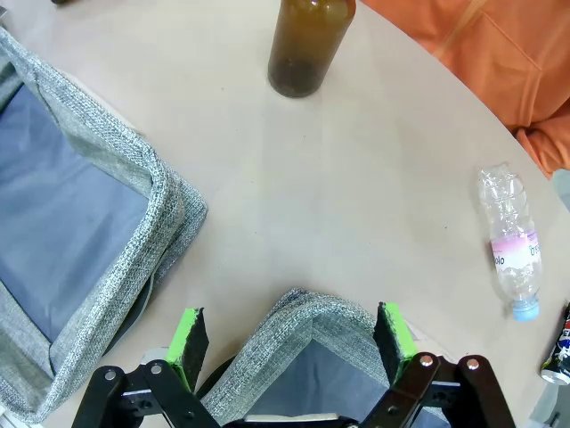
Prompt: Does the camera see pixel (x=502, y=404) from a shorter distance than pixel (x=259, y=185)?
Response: Yes.

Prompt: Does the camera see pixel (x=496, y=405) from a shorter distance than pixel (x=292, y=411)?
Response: Yes.

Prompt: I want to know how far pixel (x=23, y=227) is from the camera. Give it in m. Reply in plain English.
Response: About 0.227 metres.

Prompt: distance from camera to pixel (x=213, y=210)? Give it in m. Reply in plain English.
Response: Around 0.265 metres.

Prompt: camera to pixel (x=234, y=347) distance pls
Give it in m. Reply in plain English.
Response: Pixel (x=234, y=347) sits about 0.250 metres away.

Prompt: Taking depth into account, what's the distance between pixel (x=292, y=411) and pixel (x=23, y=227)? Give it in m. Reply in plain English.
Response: About 0.293 metres apart.

